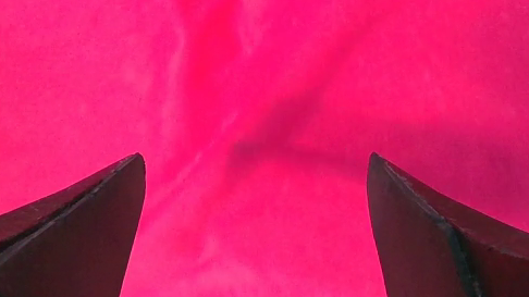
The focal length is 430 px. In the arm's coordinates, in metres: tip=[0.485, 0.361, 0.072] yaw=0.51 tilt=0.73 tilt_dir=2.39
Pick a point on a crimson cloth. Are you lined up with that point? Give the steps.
Crimson cloth: pixel (254, 22)
Going straight down, the gripper lands at: (285, 134)
Offset right in the picture ≈ -0.013 m
Offset up in the picture ≈ 0.050 m
Picture right, in the arm's axes = (cos(yaw), sin(yaw)) = (cos(0.51), sin(0.51)) = (0.873, 0.488)
Picture up, in the arm's axes = (-sin(yaw), cos(yaw)) = (-0.488, 0.873)
Move = offset right · picture right + offset up · picture up = -0.013 · (0.873, 0.488) + 0.050 · (-0.488, 0.873) = (-0.036, 0.037) m
Target = tip + move = (0.485, 0.361) + (-0.036, 0.037) = (0.449, 0.398) m
Length of the move = √((-0.036)² + 0.037²) = 0.052 m
Lined up (within 0.02 m)? 0.052 ≥ 0.02, so no
